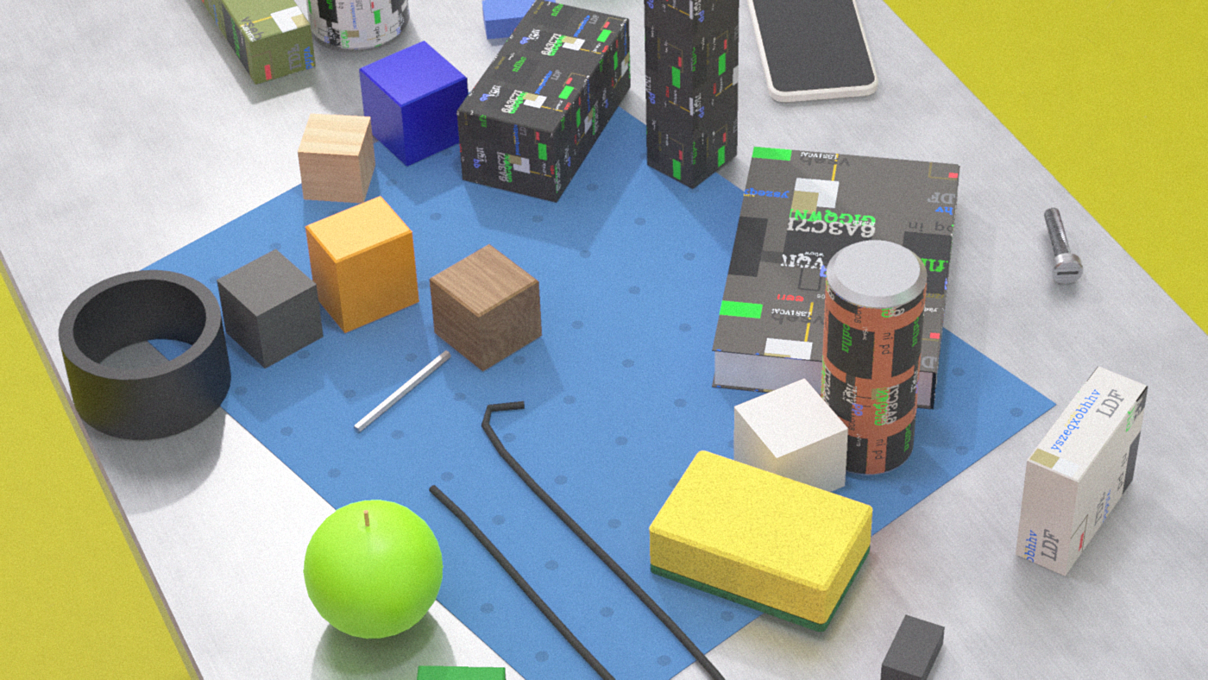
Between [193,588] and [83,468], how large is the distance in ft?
3.239

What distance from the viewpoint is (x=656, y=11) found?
1555 mm

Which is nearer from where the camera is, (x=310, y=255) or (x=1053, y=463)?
(x=1053, y=463)

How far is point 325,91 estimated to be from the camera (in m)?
1.712

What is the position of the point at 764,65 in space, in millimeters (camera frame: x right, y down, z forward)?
(106, -182, 1709)

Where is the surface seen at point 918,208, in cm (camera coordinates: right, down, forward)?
(19.0, -7.9, 156.2)

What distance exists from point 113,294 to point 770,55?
1.563ft

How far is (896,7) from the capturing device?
2.833 metres

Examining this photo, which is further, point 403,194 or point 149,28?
point 149,28

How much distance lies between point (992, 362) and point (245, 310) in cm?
43.5

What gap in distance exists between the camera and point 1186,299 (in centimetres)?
247.6

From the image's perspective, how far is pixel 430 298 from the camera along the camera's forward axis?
1.515 m

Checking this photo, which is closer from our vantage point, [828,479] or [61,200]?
[828,479]

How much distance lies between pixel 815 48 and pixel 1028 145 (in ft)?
3.213

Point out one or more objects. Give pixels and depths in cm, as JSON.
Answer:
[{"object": "book", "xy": [798, 248], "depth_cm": 153.7}]

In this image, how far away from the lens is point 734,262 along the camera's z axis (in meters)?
1.530

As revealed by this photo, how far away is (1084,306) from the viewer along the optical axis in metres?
1.539

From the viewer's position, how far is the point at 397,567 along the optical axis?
52.05 inches
